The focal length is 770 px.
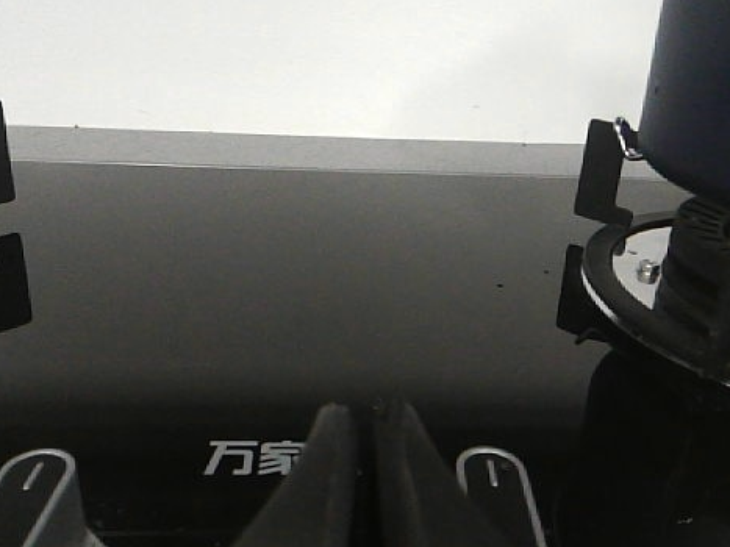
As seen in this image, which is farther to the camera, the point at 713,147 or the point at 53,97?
the point at 53,97

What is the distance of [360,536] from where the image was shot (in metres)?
0.114

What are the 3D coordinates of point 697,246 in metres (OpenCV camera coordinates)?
(0.132, -0.011, 0.306)

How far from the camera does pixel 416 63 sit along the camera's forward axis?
0.542 meters

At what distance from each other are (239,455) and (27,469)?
9.0 centimetres

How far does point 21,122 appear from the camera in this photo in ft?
1.808

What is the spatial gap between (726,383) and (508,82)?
32.3 centimetres

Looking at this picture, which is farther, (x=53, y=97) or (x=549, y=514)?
(x=53, y=97)

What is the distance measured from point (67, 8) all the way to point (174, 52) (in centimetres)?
7.3

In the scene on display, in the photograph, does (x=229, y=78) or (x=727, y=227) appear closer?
(x=727, y=227)

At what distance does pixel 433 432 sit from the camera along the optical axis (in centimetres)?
25.7

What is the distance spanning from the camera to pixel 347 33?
0.530 m

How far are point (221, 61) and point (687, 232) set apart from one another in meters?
0.346

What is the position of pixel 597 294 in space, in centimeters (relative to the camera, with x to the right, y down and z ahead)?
(10.0, 0.9, 33.3)

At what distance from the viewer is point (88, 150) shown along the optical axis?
510mm

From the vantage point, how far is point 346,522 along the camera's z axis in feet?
0.273

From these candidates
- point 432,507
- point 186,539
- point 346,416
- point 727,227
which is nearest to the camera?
point 432,507

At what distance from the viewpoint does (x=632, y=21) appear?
1.750 feet

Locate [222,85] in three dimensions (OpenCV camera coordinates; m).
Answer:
(-0.101, -0.134, 0.544)

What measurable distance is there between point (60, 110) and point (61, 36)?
5.2 centimetres

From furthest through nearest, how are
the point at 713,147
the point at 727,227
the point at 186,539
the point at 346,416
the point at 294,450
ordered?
the point at 727,227, the point at 713,147, the point at 294,450, the point at 186,539, the point at 346,416

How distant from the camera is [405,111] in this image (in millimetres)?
558

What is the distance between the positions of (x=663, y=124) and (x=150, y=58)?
0.368 meters
